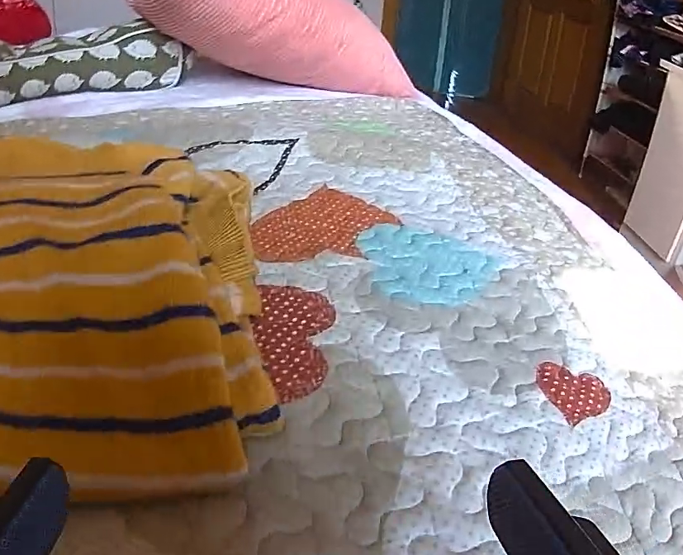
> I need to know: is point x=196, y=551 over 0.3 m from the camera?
No.
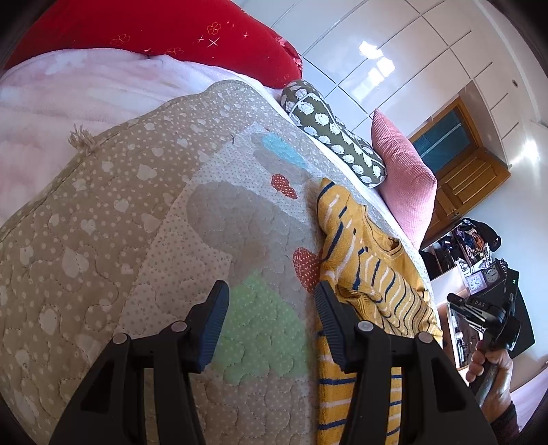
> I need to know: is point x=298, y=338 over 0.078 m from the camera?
Yes.
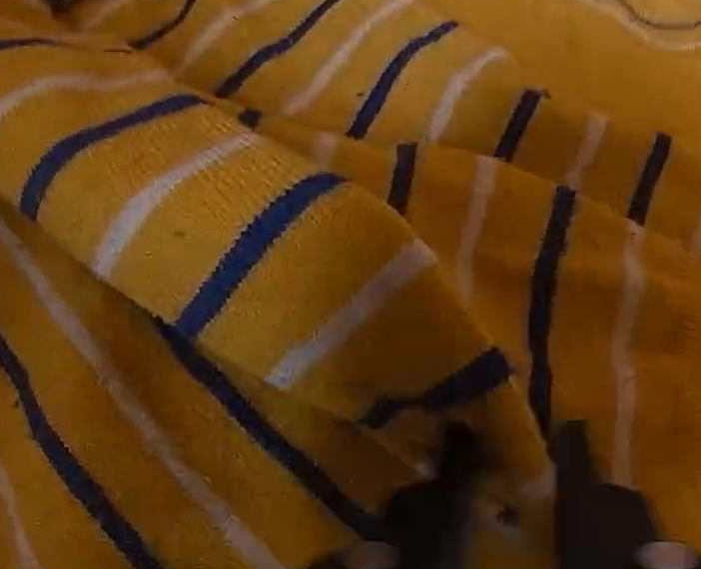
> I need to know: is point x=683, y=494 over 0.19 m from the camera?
No.
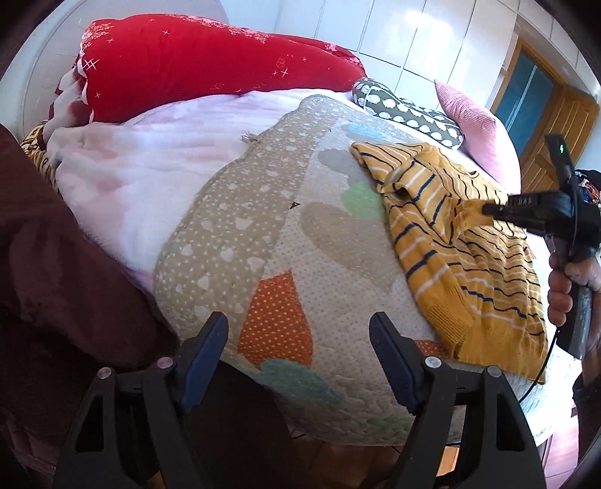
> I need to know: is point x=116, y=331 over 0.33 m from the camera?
No.
